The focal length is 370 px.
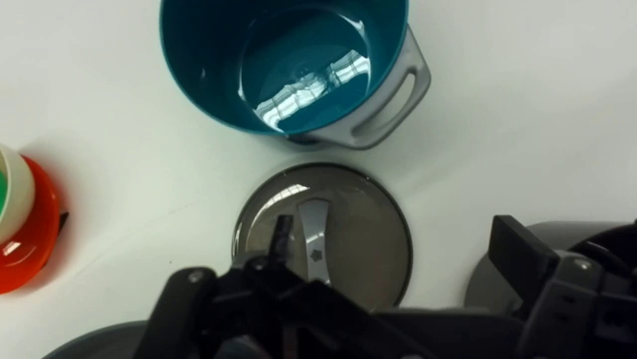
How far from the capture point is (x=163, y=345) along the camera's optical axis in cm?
8.3

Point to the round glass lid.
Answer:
(359, 234)

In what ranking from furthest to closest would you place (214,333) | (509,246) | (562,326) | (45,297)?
(45,297) → (509,246) → (214,333) → (562,326)

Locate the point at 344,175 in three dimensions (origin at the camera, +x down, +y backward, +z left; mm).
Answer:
(-3, -229, -15)

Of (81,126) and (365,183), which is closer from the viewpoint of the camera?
(365,183)

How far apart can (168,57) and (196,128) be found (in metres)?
0.08

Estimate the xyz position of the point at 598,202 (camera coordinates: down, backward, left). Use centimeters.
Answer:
(1.3, -21.5, -16.3)

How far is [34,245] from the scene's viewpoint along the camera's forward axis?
23.8 centimetres

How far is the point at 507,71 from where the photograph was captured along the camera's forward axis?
22.9 centimetres

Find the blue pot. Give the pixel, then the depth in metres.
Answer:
[298, 65], 0.241 metres

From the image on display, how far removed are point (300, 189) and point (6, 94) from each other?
0.23m

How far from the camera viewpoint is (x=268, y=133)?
161 millimetres

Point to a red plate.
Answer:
(37, 255)

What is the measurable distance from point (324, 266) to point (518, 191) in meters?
0.12

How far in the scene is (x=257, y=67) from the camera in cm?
24.3

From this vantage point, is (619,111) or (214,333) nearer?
(214,333)

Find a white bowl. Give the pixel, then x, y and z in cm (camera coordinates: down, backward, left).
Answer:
[20, 189], at (0.5, -22.0, 18.0)

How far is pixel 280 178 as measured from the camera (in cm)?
23.3

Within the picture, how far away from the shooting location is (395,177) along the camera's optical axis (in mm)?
229

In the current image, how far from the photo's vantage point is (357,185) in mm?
227

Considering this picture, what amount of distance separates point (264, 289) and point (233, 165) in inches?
5.89
